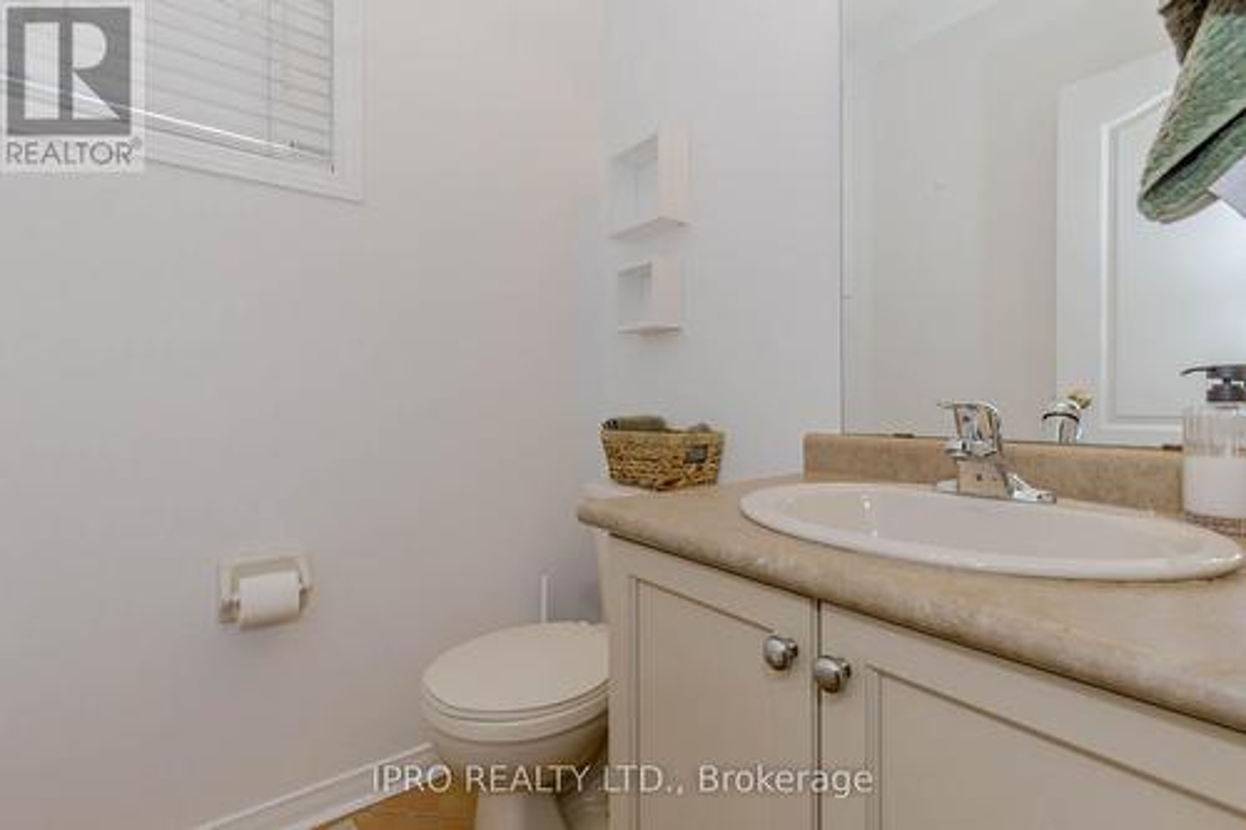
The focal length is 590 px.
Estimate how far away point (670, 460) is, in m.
1.399
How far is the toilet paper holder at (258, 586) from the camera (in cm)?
128.6
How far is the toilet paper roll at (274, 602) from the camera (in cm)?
123.7
